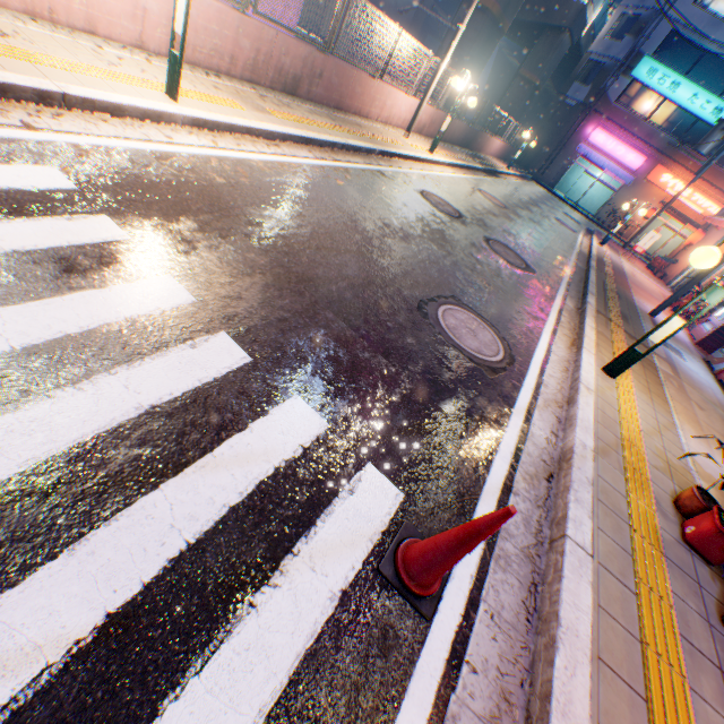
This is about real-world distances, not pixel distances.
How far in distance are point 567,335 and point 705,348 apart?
7.72m

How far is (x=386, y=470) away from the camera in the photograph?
2.61m

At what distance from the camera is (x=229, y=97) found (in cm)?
625

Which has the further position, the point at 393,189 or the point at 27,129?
the point at 393,189

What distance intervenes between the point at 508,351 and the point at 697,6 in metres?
37.0

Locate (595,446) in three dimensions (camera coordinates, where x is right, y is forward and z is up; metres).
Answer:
(2.47, 3.83, -0.89)

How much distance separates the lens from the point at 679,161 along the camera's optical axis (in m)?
27.1

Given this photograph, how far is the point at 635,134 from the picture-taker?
1093 inches

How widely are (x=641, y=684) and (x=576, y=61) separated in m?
51.4

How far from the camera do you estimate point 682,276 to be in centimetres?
1911

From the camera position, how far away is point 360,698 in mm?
1647

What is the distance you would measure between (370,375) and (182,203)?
2660mm

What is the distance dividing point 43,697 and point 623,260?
23.6 m

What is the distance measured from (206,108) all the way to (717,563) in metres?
8.12

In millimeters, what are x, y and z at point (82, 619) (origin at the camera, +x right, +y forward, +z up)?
(-1095, 1416, -1007)

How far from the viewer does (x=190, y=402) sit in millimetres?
2260

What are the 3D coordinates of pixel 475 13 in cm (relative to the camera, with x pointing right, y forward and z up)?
(498, 1585, 1528)

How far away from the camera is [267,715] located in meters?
1.47

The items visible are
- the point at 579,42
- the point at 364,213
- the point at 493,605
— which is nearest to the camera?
the point at 493,605

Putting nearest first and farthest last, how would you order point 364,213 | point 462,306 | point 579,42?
point 462,306 < point 364,213 < point 579,42

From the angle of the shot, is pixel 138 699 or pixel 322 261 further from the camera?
pixel 322 261

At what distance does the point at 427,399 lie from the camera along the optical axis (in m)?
3.39

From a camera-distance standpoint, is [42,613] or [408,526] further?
[408,526]
